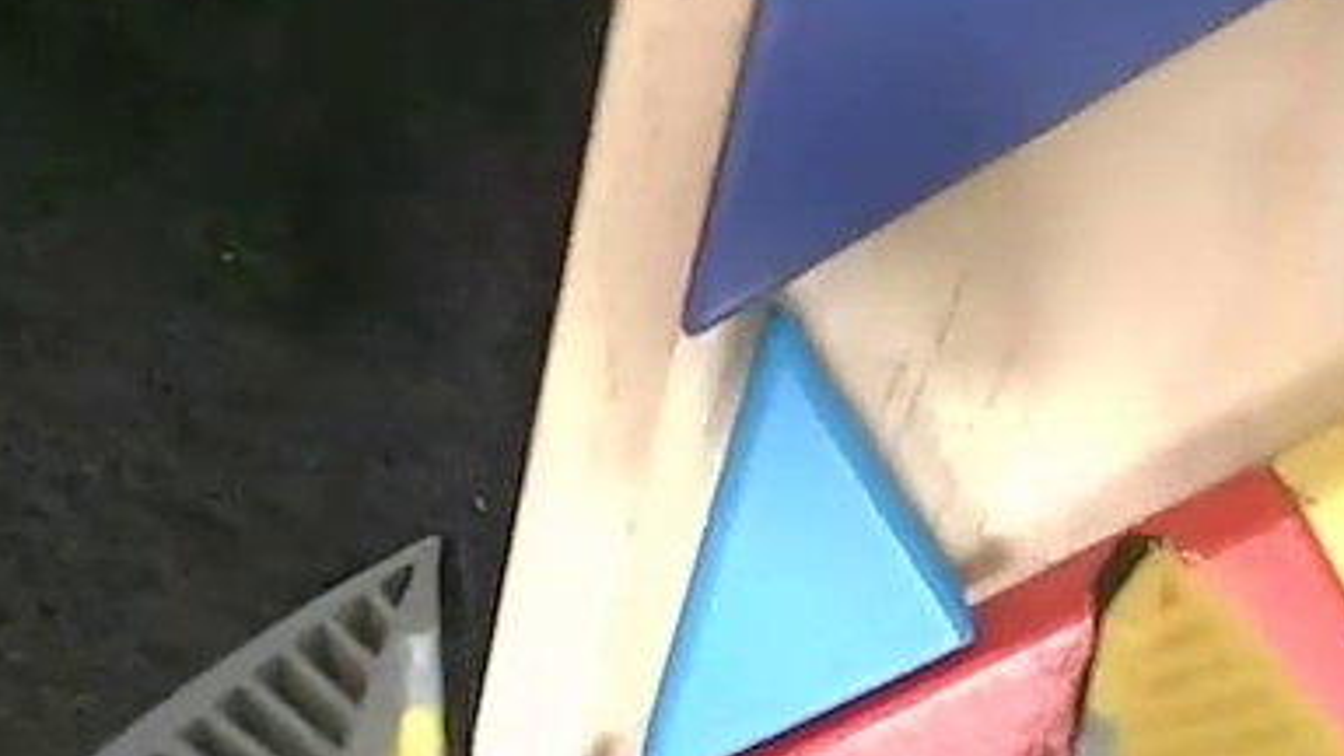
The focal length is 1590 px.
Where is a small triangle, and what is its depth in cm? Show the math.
Pixel: (806, 579)
Opposite edges: (701, 545), (970, 623)
Span in pixels = sqrt((970 - 701)^2 + (623 - 545)^2) = 280 px
True span: about 2.4 cm
Distance from the camera = focal length * true span / span in pixels = 1590 * 2.4 / 280 = 13.6 cm
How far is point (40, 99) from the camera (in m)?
0.132
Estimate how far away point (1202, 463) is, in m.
0.135
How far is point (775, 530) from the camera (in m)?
0.136
